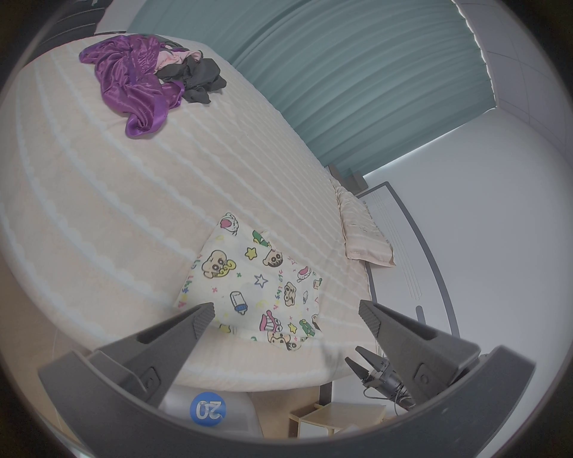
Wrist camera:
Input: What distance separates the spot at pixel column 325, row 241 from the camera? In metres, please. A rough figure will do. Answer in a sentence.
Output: From the lens, the spot at pixel column 325, row 241 is about 0.63m away.
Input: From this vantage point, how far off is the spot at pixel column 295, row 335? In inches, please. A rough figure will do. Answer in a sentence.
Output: The camera is separated from the spot at pixel column 295, row 335 by 10in.
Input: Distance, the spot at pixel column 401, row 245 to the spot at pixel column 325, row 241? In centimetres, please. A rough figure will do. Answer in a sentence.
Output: The vector from the spot at pixel column 401, row 245 to the spot at pixel column 325, row 241 has a length of 72cm.
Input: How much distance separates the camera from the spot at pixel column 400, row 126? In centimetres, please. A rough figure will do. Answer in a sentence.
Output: Along the camera's viewing axis, the spot at pixel column 400, row 126 is 116cm out.
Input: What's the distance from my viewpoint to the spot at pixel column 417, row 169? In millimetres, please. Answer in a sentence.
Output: Along the camera's viewing axis, the spot at pixel column 417, row 169 is 1160mm out.
